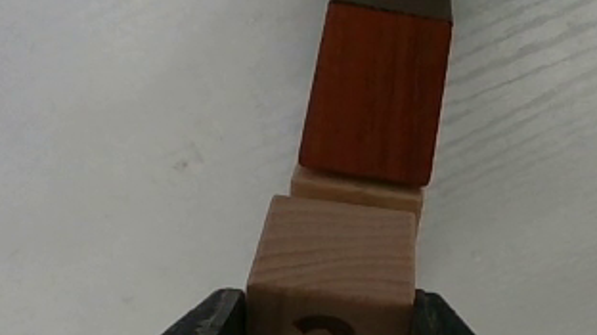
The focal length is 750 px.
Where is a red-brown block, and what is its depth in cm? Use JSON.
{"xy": [377, 96], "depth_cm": 16.7}
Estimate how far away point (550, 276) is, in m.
0.241
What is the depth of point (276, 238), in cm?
14.7
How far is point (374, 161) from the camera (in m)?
0.164
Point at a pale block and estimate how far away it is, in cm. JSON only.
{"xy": [356, 192], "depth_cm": 16.4}
